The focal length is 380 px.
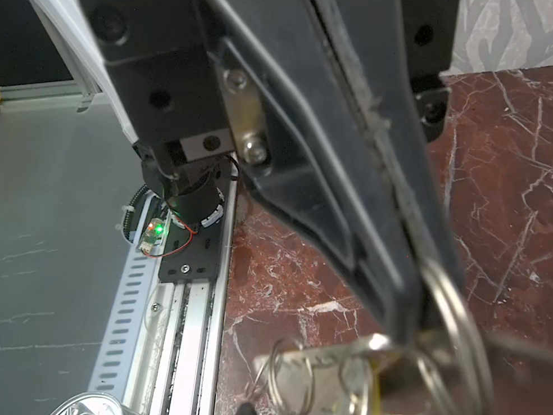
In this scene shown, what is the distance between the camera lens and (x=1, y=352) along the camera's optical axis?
1.440ft

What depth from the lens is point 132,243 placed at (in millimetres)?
505

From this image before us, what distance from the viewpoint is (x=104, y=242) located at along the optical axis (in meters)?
0.51

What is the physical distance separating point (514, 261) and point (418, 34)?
1.277 ft

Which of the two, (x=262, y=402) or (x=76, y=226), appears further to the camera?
(x=76, y=226)

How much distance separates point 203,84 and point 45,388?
41.9 cm

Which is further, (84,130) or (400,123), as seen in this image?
(84,130)

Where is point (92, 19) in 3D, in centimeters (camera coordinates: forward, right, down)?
(9.1, -4.2, -4.1)

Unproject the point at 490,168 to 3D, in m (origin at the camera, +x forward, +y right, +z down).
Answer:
(0.502, 0.294, -0.050)

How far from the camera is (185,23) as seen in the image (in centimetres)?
9.4

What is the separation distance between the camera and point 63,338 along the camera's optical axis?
439mm

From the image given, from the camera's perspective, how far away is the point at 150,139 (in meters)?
0.12

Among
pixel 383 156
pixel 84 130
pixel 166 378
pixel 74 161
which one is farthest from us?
pixel 84 130

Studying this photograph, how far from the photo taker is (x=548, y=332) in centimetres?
36.6

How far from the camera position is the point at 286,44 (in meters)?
0.07

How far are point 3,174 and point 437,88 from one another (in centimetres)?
69.2

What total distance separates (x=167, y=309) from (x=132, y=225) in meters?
0.14

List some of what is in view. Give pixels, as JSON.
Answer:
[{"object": "wire ring", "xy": [458, 347]}]
